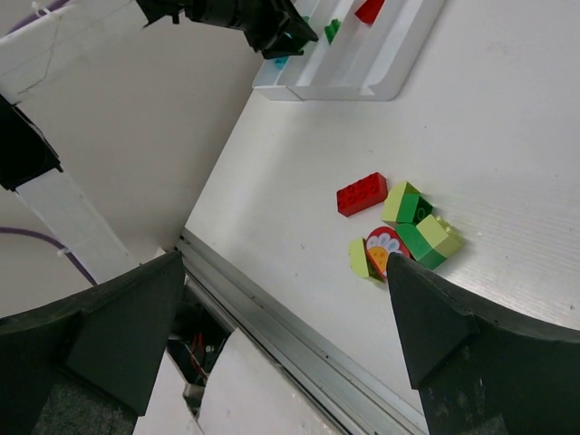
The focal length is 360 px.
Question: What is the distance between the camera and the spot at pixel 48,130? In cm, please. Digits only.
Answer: 66.3

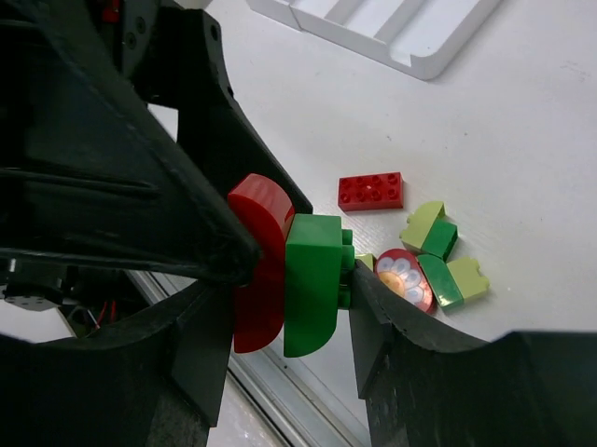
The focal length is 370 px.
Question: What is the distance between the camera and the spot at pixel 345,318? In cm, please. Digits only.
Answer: 35.1

